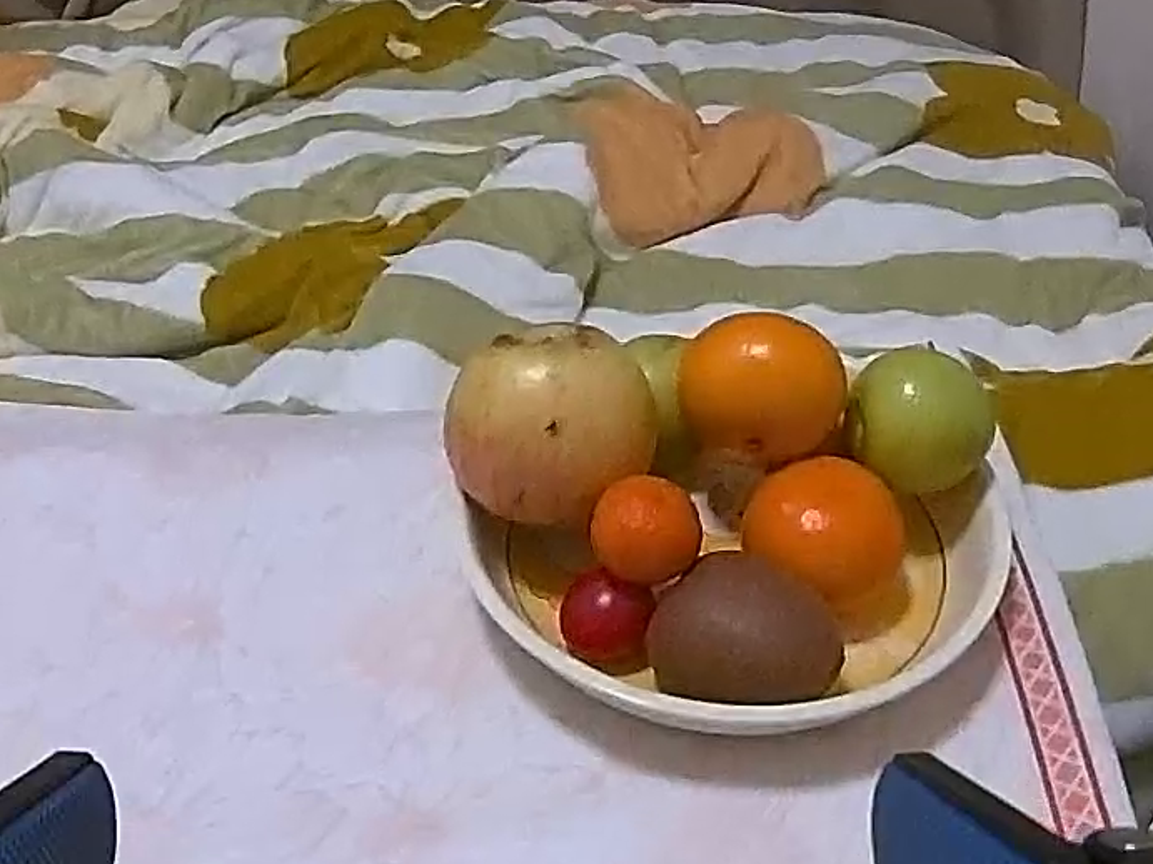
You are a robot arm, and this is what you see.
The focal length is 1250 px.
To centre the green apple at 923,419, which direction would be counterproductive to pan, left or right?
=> left
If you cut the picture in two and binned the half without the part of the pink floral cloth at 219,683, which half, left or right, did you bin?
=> right
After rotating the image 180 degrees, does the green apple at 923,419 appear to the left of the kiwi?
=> yes
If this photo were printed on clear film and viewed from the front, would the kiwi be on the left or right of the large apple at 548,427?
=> right
